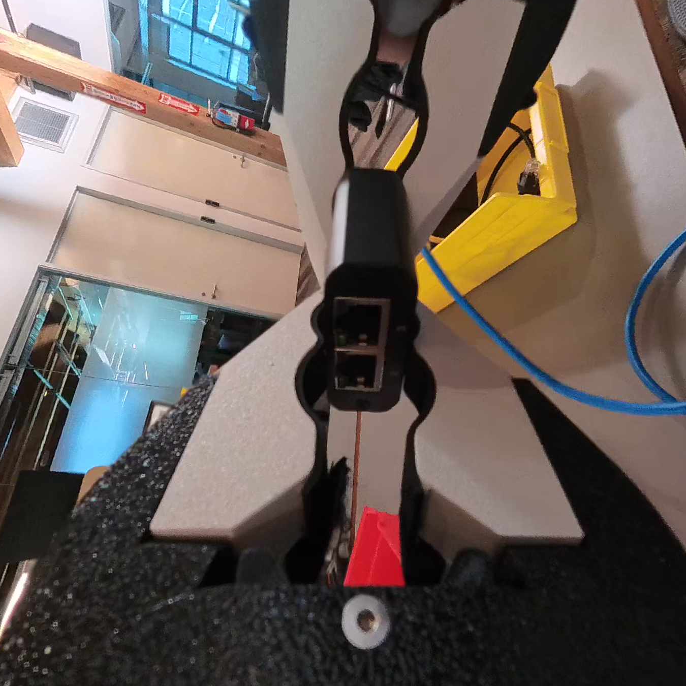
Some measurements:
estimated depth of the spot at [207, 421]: 0.08 metres.
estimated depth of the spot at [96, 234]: 4.23 metres.
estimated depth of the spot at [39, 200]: 4.09 metres.
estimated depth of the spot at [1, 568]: 3.47 metres.
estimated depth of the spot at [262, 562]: 0.06 metres.
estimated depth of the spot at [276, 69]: 0.12 metres.
